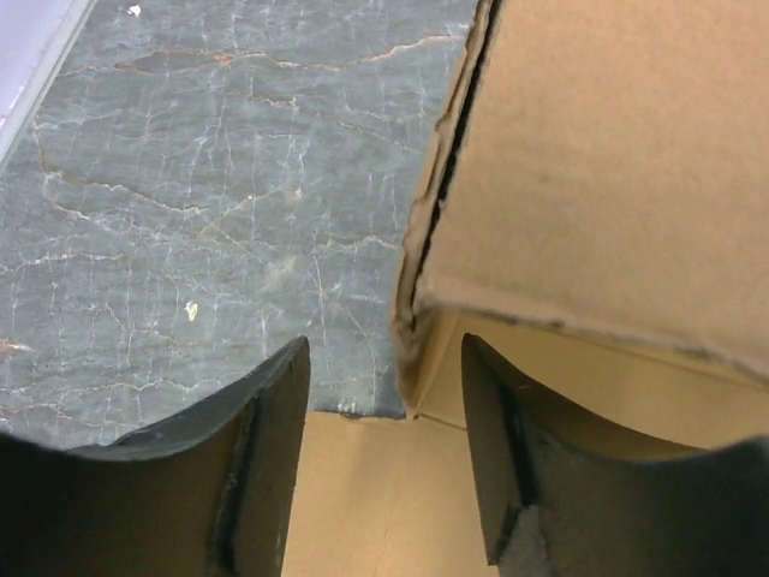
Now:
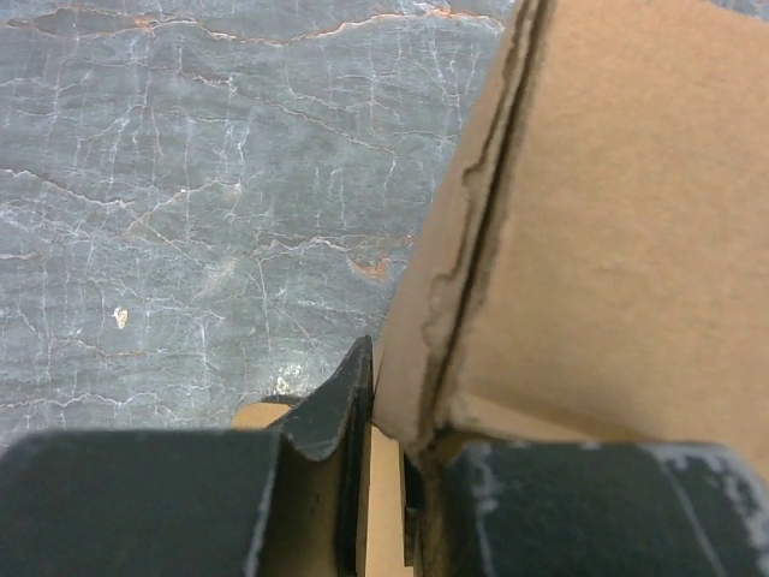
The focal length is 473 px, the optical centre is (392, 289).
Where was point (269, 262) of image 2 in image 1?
[325, 260]
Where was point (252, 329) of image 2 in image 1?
[309, 322]
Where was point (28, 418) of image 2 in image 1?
[109, 401]
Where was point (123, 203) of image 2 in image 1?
[198, 210]
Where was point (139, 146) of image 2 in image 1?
[214, 160]
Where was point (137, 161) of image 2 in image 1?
[211, 173]
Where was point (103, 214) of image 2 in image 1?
[181, 220]
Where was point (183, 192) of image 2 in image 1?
[250, 199]
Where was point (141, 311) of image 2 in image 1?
[209, 305]
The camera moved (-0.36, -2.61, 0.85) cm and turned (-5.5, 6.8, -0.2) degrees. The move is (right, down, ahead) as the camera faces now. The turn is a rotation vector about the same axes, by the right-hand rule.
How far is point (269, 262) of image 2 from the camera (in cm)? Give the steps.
Match in image 1: (325, 260)
Lens distortion: small
With the camera's turn undone = (325, 260) rotated by (5.5, -6.8, 0.2) degrees = (266, 212)
Parallax in y = 212 - 262 = -50 px
Pixels from centre = 212 - 289 = -77 px
Depth = (focal length · move down - pixels from centre · move ahead) / parallax = (473 · (-2.61) - (-77) · 0.85) / (-50) = (-1234.53 - (-65.45)) / (-50) = -1169.08 / (-50) = 23.4 cm
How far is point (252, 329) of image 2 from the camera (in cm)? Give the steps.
Match in image 1: (309, 322)
Lens distortion: small
With the camera's turn undone = (309, 322) rotated by (5.5, -6.8, 0.2) degrees = (250, 276)
Parallax in y = 276 - 329 = -53 px
Pixels from centre = 276 - 289 = -13 px
Depth = (focal length · move down - pixels from centre · move ahead) / parallax = (473 · (-2.61) - (-13) · 0.85) / (-53) = (-1234.53 - (-11.05)) / (-53) = -1223.48 / (-53) = 23.1 cm
